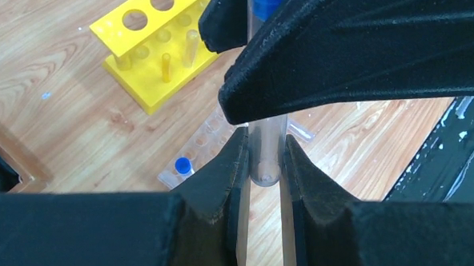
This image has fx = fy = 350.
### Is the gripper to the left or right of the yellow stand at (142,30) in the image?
Right.

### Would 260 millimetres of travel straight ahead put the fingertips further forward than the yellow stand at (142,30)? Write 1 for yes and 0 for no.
1

